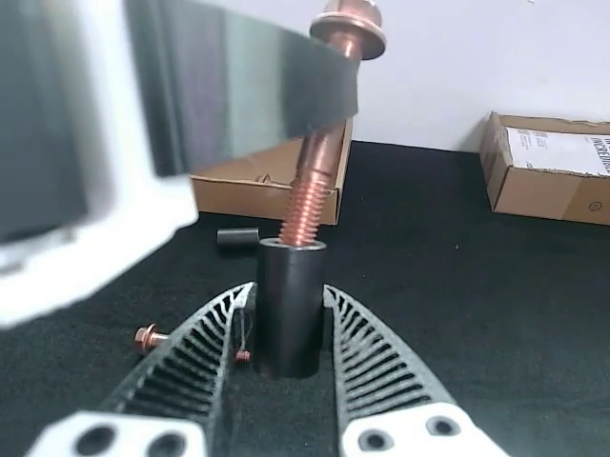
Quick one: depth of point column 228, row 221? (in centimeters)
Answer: 43.5 cm
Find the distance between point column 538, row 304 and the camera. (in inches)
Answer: 13.6 in
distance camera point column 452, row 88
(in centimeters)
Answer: 46.6 cm
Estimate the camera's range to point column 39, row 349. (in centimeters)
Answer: 32.7 cm
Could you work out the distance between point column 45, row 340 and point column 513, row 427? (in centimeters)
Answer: 33.6 cm
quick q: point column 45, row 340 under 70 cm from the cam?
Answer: yes
